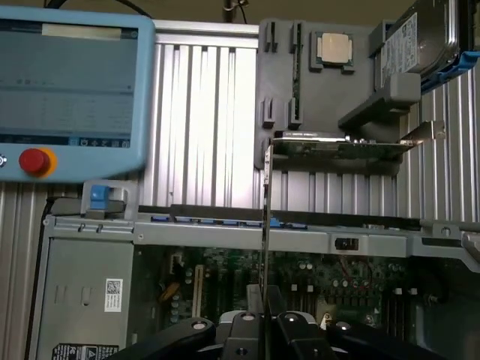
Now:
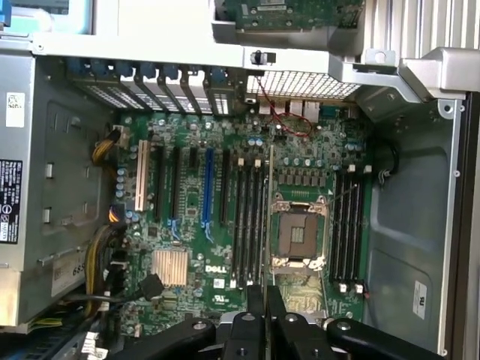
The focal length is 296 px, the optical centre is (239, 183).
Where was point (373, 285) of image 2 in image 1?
out of view
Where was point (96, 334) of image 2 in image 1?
out of view
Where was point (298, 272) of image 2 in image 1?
out of view
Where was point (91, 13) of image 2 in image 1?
[148, 140]
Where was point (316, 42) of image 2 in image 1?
[357, 165]
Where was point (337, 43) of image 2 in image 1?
[377, 167]
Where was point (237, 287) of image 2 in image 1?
out of view
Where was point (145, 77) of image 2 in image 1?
hidden
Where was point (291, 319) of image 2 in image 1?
on the gripper
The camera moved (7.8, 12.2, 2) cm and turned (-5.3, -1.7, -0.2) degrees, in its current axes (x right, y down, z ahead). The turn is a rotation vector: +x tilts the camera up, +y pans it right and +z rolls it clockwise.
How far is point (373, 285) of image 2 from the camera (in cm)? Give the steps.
Match in image 1: out of view, so can't triangulate
Depth ≈ 35.7 cm
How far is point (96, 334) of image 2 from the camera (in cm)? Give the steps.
Match in image 1: out of view, so can't triangulate
Depth ≈ 31.8 cm
